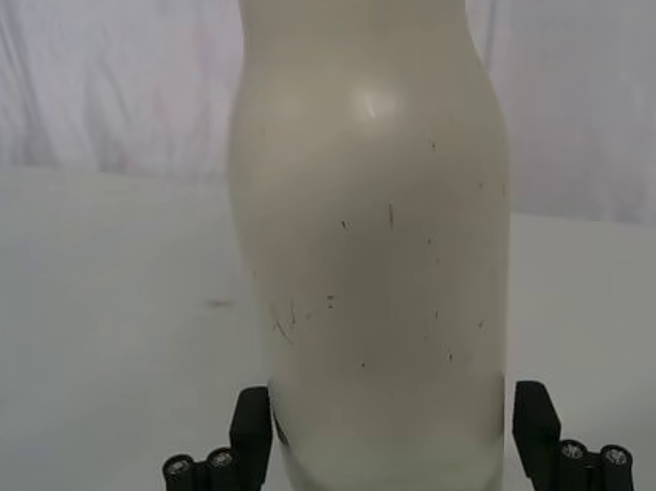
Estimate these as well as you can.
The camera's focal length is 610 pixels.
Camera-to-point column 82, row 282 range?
44.4 cm.
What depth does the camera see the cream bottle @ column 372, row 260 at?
13.3 cm.
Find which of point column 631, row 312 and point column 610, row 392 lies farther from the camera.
Point column 631, row 312.
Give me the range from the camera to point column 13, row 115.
73.4 cm.
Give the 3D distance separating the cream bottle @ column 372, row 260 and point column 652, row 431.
20.3 cm.
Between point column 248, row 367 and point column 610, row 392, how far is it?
18.5 cm.
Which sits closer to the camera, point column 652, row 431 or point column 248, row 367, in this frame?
Point column 652, row 431.
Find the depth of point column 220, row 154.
63.0 cm.
